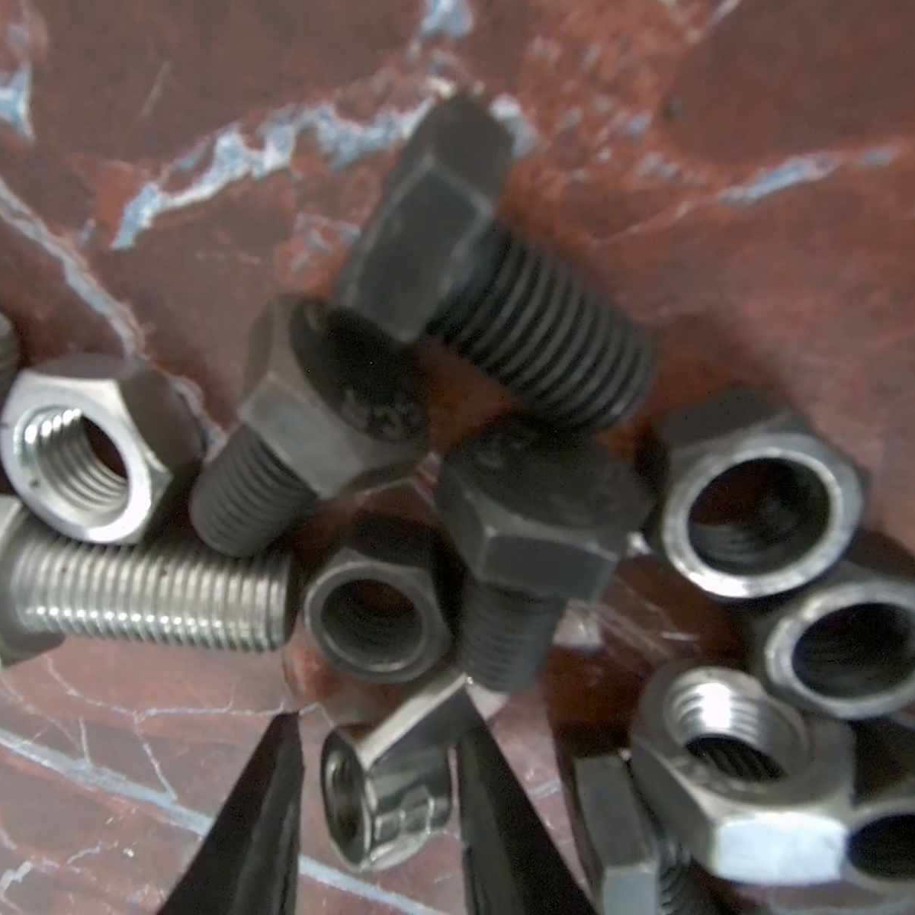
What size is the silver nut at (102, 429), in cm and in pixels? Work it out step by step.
Actual span ≈ 2.7 cm
Opposite edges: (53, 527), (137, 361)
Span in the image = √((137 − 53)² + (527 − 361)²) = 186 px
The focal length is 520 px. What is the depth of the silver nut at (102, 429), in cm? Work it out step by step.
Depth = focal length × actual span ÷ span in the image = 520 × 2.7 ÷ 186 = 7.5 cm
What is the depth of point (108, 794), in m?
0.123
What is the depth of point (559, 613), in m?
0.066
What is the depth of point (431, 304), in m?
0.046
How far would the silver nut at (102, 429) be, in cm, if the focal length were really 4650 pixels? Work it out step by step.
Depth = focal length × actual span ÷ span in the image = 4650 × 2.7 ÷ 186 = 67.5 cm
